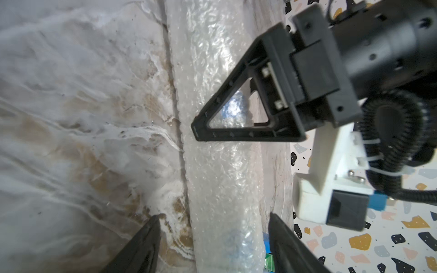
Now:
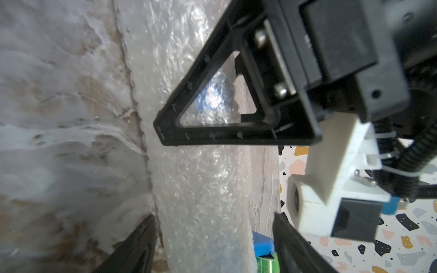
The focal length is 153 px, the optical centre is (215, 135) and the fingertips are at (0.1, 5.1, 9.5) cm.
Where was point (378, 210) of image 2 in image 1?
[365, 202]
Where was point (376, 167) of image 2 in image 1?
[365, 168]
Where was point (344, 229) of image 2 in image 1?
[337, 217]
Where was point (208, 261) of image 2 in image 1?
[225, 232]
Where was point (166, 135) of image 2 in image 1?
[199, 133]
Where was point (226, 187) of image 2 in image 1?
[240, 174]
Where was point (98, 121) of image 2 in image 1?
[153, 124]
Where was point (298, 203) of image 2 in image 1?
[298, 194]
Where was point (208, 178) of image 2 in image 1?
[227, 166]
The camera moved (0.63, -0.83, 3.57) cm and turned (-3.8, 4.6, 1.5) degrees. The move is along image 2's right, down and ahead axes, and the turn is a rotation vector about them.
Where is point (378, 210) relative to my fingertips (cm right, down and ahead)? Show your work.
Same point in image 1: (365, 202)
Lens distortion: small
Corrected for the turn = (365, 202) rotated by (3.8, -4.6, -1.5) degrees = (341, 183)
Disparity in x = 341 - 378 = -37 px
Pixels from centre = 341 - 215 = 126 px
Depth = (focal length · move right - pixels from centre · move ahead) / disparity = (153 · 0.63 - 126 · 3.57) / (-37) = (96.39 - 449.82) / (-37) = -353.43 / (-37) = 9.6 cm
Right of the camera ≈ 10.3 cm
Down from the camera ≈ 4.4 cm
Offset = (right, down, depth) - fingertips = (10.3, 4.4, 9.6) - (0.1, 5.1, 9.5) = (10.2, -0.7, 0.1) cm
Would the fingertips close on that exact spot? no
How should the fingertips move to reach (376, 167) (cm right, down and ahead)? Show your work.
Same point in image 1: (365, 168)
Lens distortion: small
Corrected for the turn = (365, 168) rotated by (3.8, -4.6, -1.5) degrees = (342, 152)
Disparity in x = 342 - 376 = -34 px
Pixels from centre = 342 - 215 = 127 px
Depth = (focal length · move right - pixels from centre · move ahead) / disparity = (153 · 0.63 - 127 · 3.57) / (-34) = (96.39 - 453.39) / (-34) = -357 / (-34) = 10.5 cm
Right of the camera = (x - centre x) · depth / focal length = (376 - 215) · 10.5 / 153 = 11.0 cm
Down from the camera = (y - centre y) · depth / focal length = (167 - 135) · 10.5 / 153 = 2.2 cm
Offset = (right, down, depth) - fingertips = (11.0, 2.2, 10.5) - (0.1, 5.1, 9.5) = (10.9, -2.9, 1.0) cm
Would the fingertips close on that exact spot? no
